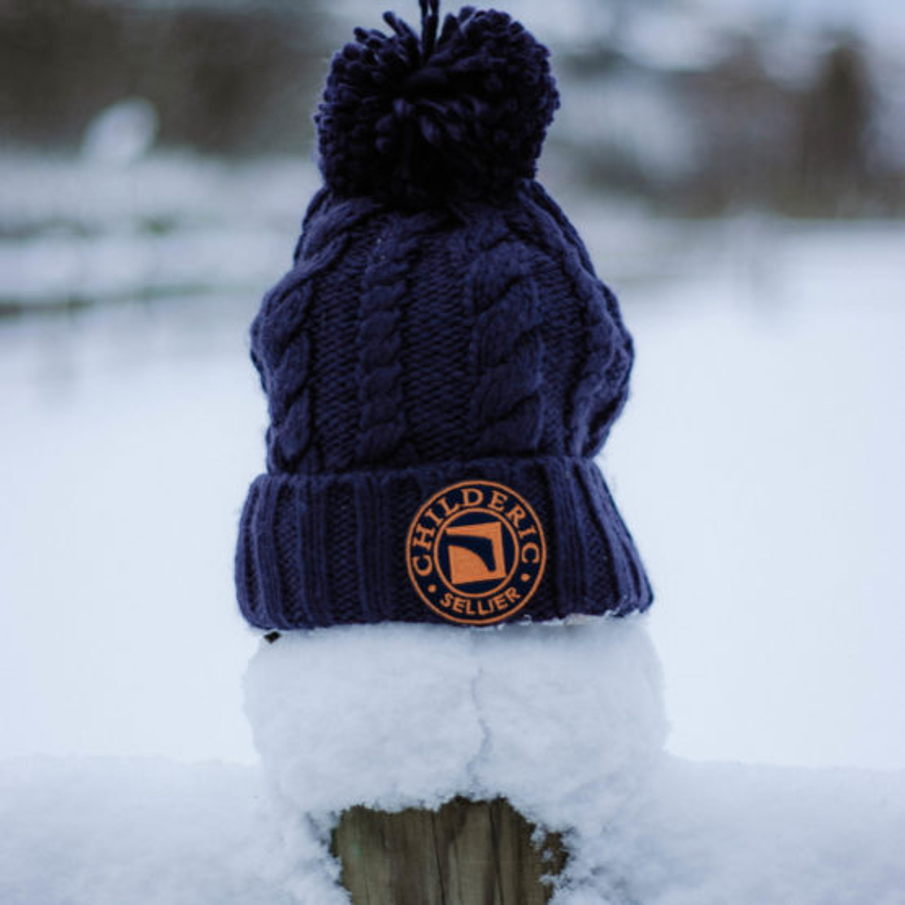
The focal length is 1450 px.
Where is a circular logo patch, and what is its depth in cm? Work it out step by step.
Location: (475, 553)
Endpoints: (472, 623), (480, 481)
Size in the image = √((480 - 472)² + (623 - 481)²) = 142 px
Real size ≈ 7.3 cm
Depth = focal length × real size / size in the image = 1450 × 7.3 / 142 = 74.5 cm
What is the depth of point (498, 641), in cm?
75.3
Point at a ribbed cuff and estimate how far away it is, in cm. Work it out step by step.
Location: (374, 550)
Endpoints: (237, 550), (628, 537)
Size in the image = √((628 - 237)² + (550 - 537)²) = 391 px
Real size ≈ 20.6 cm
Depth = focal length × real size / size in the image = 1450 × 20.6 / 391 = 76.4 cm
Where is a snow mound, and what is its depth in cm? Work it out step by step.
Location: (460, 724)
Endpoints: (251, 724), (662, 721)
Size in the image = √((662 - 251)² + (724 - 721)²) = 411 px
Real size ≈ 21.2 cm
Depth = focal length × real size / size in the image = 1450 × 21.2 / 411 = 74.8 cm
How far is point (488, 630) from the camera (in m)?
0.756
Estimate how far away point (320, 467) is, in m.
0.775
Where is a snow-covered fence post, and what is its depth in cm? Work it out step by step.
Location: (445, 855)
Endpoints: (333, 852), (565, 858)
Size in the image = √((565 - 333)² + (858 - 852)²) = 232 px
Real size ≈ 12.3 cm
Depth = focal length × real size / size in the image = 1450 × 12.3 / 232 = 76.9 cm
